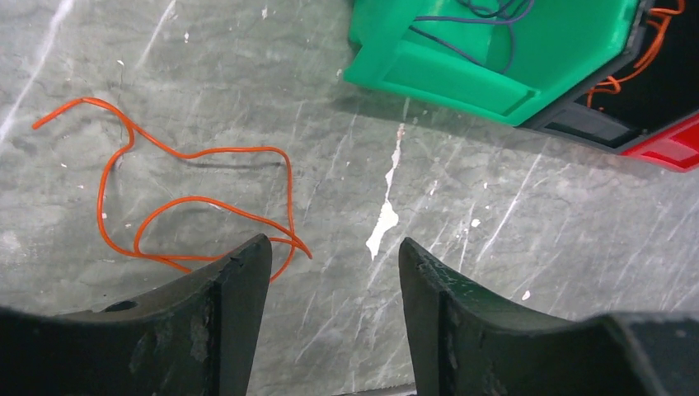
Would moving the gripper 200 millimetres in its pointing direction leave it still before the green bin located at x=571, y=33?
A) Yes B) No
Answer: B
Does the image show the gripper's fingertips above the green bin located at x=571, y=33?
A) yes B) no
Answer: B
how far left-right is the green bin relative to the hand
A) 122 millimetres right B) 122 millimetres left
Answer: A
